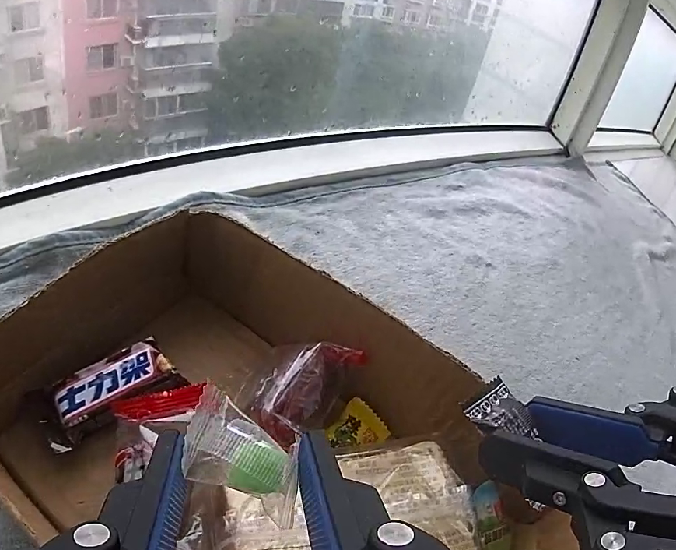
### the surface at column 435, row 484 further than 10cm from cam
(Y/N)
Y.

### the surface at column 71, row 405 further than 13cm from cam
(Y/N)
Y.

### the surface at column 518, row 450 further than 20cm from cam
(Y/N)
N.

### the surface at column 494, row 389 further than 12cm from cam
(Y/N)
Y.

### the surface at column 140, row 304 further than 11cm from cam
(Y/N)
Y.

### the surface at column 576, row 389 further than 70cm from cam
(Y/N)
N.

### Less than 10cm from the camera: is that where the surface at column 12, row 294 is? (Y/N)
N.

